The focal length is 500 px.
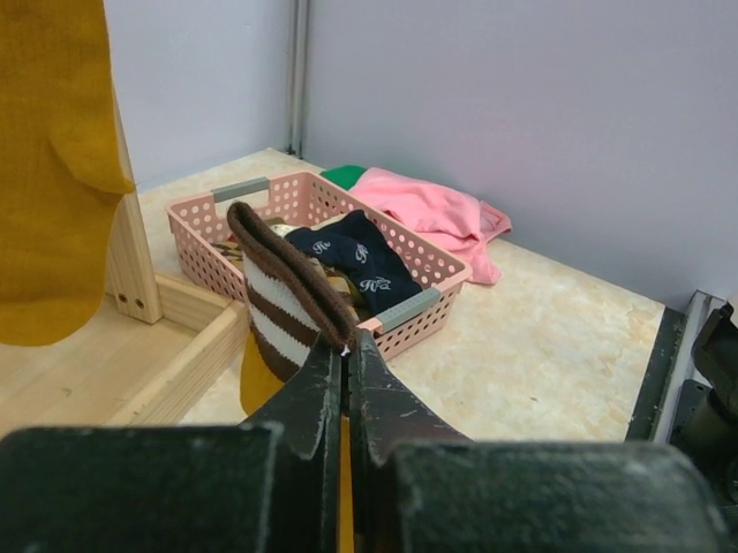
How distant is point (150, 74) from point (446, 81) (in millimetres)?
444

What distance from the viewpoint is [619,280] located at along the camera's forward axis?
756 mm

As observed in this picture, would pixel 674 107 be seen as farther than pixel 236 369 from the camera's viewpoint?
Yes

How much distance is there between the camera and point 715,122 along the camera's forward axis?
619 millimetres

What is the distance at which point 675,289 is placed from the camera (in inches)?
28.33

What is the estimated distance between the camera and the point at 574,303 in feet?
2.114

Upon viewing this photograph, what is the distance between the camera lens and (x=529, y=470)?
0.032m

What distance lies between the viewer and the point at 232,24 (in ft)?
2.544

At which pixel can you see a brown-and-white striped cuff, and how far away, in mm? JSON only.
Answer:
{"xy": [283, 294], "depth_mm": 147}

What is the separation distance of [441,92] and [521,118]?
0.136 meters

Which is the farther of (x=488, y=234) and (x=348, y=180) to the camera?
(x=348, y=180)

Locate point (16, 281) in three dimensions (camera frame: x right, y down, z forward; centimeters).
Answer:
(-21.6, 0.3, 29.4)

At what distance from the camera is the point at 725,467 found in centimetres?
42.2

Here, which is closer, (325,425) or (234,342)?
(325,425)

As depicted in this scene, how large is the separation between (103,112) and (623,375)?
0.540 metres

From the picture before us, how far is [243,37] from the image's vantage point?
80.4cm

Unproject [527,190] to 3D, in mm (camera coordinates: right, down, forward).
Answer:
(244, -133, 782)

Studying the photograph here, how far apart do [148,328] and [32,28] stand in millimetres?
325
